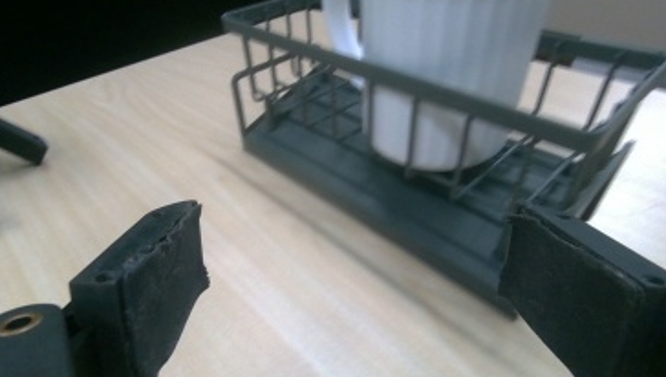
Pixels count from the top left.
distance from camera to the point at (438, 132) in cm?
Along the camera's viewing axis, the point at (438, 132) is 19.6 cm out.
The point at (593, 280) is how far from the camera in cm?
In camera coordinates, the point at (593, 280) has a depth of 7.2 cm.
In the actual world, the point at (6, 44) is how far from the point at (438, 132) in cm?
Between the point at (6, 44) and the point at (438, 132), the distance is 92.6 cm.
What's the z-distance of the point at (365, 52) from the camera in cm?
The point at (365, 52) appears at a camera distance of 19.9 cm.
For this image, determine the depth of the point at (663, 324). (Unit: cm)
Relative to the camera, the point at (663, 324) sits at a depth of 6.5 cm.
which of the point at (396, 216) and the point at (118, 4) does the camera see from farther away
For the point at (396, 216) versus the point at (118, 4), the deeper object is the point at (118, 4).
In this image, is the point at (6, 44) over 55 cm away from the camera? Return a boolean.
True
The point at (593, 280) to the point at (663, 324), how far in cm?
The point at (593, 280) and the point at (663, 324) sit about 1.1 cm from each other.
